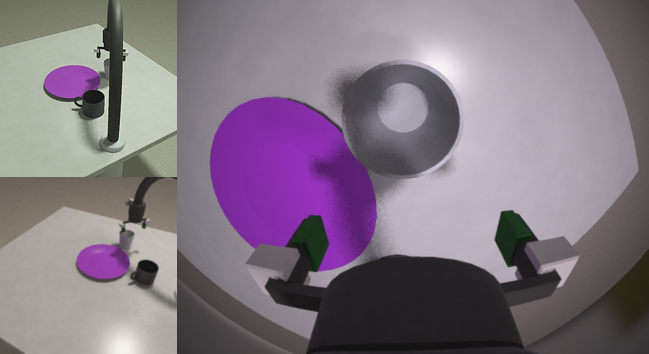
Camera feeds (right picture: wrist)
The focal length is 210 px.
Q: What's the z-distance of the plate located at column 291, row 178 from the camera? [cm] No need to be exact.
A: 24
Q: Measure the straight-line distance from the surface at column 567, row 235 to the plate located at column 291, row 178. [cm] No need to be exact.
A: 47
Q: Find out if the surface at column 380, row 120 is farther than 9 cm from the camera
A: Yep.
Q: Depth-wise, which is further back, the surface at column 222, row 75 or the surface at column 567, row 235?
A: surface at column 567, row 235
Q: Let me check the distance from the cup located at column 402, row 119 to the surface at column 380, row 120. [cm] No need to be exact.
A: 2
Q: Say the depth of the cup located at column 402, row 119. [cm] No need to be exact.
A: 22
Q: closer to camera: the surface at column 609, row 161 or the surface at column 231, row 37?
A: surface at column 231, row 37
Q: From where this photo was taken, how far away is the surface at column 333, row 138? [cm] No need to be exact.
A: 21
